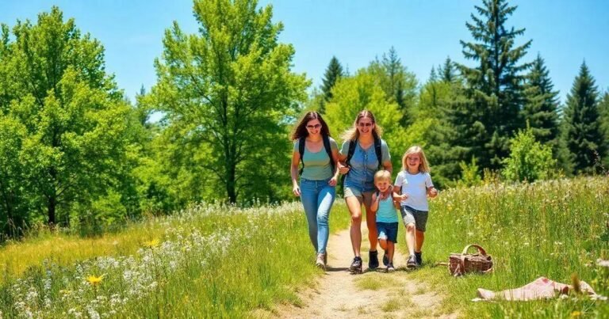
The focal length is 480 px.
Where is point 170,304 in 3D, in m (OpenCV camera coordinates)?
(-1.18, 1.29, 4.30)

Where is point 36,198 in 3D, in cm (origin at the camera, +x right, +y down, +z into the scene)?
(-1285, 187, 2328)

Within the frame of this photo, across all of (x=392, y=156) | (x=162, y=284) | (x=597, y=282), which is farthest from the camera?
(x=392, y=156)

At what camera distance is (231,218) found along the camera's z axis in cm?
1249

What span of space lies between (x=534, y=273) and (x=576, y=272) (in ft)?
1.38

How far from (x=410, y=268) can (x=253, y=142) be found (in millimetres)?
19683

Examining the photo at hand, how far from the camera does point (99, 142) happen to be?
2223 cm

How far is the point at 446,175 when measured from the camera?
133ft

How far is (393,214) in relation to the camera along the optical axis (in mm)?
7590

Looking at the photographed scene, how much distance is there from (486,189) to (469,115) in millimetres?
29554

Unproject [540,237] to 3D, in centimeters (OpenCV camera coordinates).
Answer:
(278, 92, 572)

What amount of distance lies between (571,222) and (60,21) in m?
25.0

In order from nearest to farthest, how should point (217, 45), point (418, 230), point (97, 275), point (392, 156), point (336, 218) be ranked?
point (97, 275) < point (418, 230) < point (336, 218) < point (217, 45) < point (392, 156)

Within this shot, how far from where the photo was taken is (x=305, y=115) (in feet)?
25.5

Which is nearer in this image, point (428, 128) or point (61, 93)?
point (61, 93)

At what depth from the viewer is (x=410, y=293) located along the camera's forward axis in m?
6.02

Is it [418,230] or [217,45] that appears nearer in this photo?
[418,230]

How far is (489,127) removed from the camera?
3866cm

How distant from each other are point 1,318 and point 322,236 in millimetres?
4487

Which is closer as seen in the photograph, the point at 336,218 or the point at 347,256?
the point at 347,256

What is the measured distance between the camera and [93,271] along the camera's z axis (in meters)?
6.07

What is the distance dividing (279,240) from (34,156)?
16.3 meters

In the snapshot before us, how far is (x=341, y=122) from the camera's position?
33.3m
